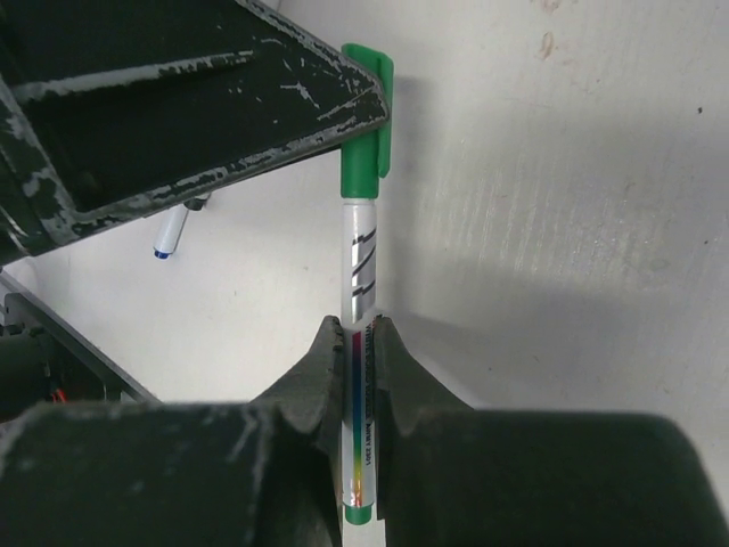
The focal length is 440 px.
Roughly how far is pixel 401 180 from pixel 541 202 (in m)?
0.05

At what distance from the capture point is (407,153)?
0.15 meters

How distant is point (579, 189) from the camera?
11.7cm

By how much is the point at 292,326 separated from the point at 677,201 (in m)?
0.14

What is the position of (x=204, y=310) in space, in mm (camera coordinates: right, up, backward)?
(-81, -17, -222)

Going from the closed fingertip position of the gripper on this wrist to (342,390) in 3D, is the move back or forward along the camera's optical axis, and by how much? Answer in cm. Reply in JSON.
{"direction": "back", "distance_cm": 6.3}

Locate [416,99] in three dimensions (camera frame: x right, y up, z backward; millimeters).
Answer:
(16, 58, -145)

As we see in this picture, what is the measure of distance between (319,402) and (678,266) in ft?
0.30

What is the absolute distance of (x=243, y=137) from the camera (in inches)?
3.78

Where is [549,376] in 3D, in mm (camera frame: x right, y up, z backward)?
(52, -28, -125)

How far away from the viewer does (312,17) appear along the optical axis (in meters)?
0.17

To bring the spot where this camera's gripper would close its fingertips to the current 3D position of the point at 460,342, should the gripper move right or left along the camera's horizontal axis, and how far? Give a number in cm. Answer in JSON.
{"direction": "right", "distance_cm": 3.1}

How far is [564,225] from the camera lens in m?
0.12

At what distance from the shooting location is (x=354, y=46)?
0.390 feet

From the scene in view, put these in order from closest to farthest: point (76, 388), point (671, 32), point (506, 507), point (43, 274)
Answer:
1. point (506, 507)
2. point (671, 32)
3. point (76, 388)
4. point (43, 274)

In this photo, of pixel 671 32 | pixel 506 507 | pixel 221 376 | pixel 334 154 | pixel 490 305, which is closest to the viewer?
pixel 506 507

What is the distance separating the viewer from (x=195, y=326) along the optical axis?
22.8cm

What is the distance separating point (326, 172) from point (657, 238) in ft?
0.36

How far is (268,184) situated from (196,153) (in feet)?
0.33

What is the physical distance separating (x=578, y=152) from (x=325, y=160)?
0.09 m

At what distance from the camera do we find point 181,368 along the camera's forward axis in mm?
239

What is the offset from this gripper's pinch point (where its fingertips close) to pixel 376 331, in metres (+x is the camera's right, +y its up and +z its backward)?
(0.004, 0.002, 0.020)

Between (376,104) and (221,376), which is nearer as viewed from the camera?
(376,104)

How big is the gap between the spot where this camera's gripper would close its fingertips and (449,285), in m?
0.03

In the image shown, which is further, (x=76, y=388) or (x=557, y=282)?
(x=76, y=388)

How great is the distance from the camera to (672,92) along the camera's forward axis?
0.10m

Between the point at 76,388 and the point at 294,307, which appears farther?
the point at 76,388
